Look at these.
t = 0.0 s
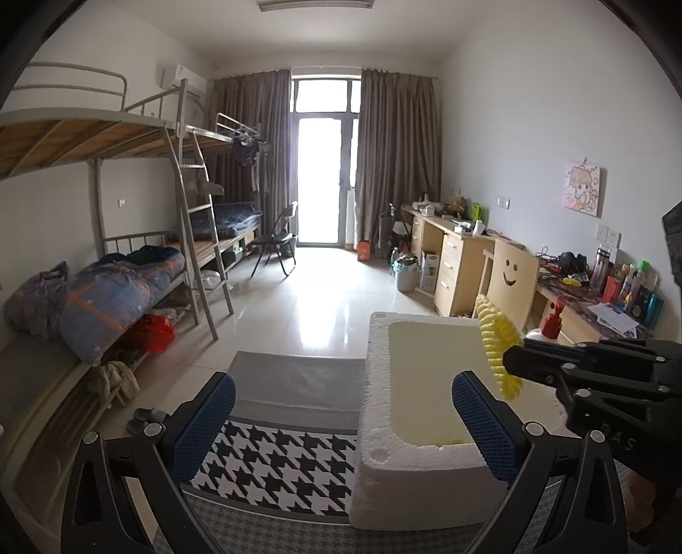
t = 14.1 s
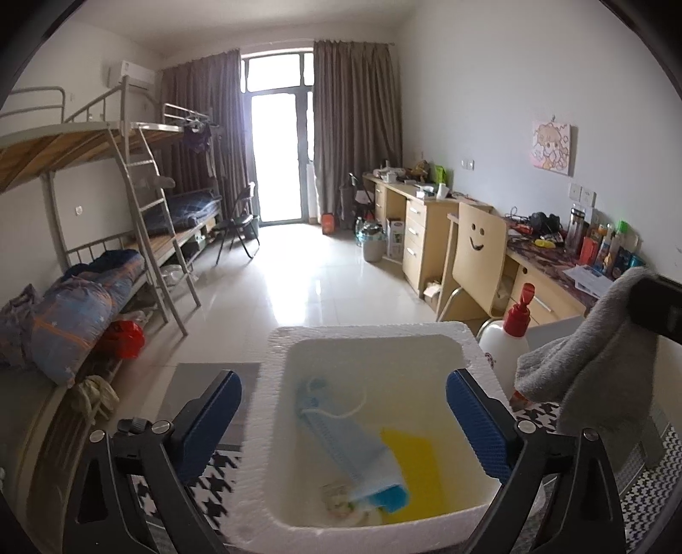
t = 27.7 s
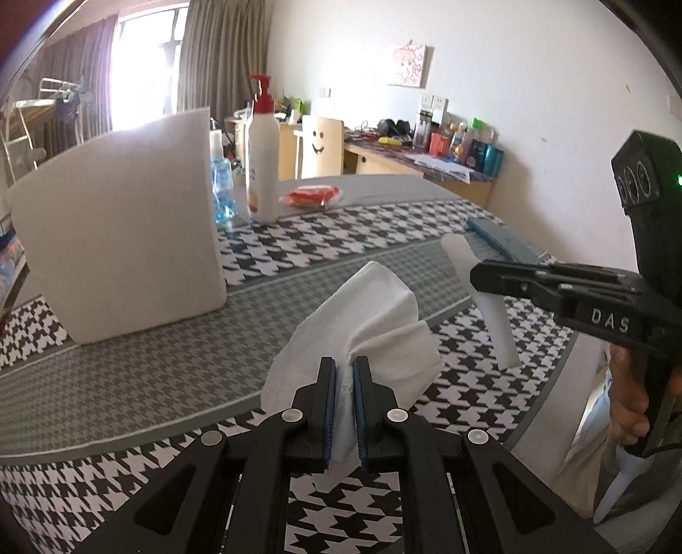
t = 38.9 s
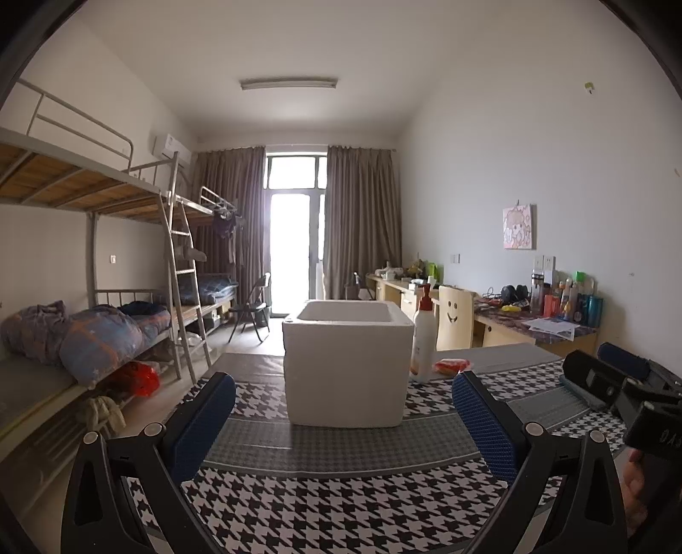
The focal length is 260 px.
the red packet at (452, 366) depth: 52 centimetres.
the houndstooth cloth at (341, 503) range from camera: 21 centimetres.
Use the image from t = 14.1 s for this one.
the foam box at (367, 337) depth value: 21 centimetres.
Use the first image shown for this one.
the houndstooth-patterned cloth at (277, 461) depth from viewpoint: 26 centimetres.
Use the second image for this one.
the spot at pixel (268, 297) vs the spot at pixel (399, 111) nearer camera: The spot at pixel (268, 297).
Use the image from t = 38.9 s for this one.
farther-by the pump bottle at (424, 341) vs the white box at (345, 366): 15 centimetres.
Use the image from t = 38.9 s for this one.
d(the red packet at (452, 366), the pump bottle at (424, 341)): 11 centimetres.
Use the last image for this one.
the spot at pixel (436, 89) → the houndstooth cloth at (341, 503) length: 351 centimetres.
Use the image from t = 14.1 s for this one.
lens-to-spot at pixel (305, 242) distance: 299 centimetres.
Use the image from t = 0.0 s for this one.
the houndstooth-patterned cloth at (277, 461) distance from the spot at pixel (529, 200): 212 centimetres.
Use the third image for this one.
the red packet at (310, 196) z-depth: 37 centimetres.
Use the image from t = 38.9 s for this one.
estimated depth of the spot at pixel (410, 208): 348 centimetres.
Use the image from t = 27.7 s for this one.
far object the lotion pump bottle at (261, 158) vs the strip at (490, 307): The lotion pump bottle.
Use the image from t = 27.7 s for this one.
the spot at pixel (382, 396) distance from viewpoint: 9 centimetres.
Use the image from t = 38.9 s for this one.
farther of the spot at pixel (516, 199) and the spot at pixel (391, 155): The spot at pixel (391, 155).
